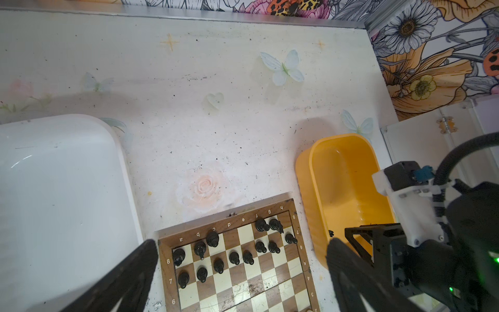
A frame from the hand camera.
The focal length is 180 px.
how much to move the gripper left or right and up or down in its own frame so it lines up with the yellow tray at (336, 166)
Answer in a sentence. It's 22 cm right and 12 cm down in the gripper's frame.
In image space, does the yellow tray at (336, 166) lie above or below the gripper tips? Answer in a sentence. In the frame, the yellow tray at (336, 166) is above the gripper tips.
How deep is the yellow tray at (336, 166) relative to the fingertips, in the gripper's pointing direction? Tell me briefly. Estimated 28 cm.
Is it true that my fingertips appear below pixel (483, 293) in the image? No.
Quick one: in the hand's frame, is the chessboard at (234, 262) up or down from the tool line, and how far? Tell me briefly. 19 cm down in the wrist view.
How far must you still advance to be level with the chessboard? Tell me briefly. 11 cm along the approach axis.
